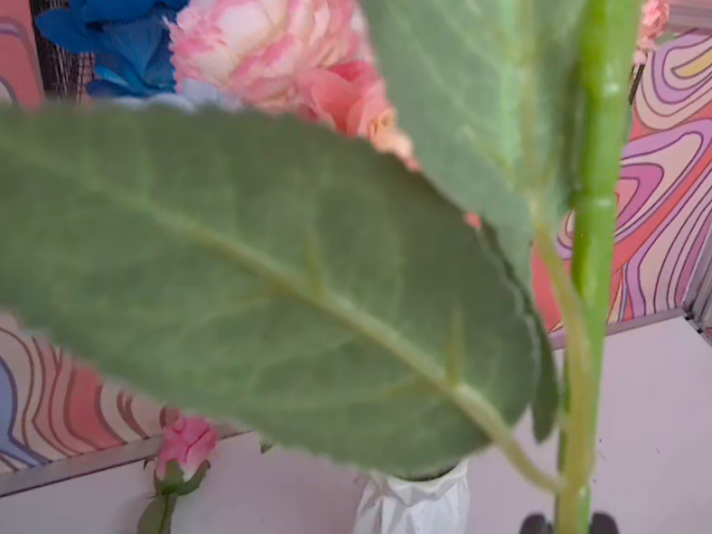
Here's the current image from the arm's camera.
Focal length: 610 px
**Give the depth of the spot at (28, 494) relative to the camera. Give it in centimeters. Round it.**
68 cm.

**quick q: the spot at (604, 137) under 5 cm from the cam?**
No.

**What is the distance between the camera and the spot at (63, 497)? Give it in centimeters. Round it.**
67 cm.

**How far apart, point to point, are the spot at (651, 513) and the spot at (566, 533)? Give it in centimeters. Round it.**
65 cm.

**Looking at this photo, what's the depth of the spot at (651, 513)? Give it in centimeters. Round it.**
61 cm.

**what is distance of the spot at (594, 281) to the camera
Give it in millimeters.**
73 mm.

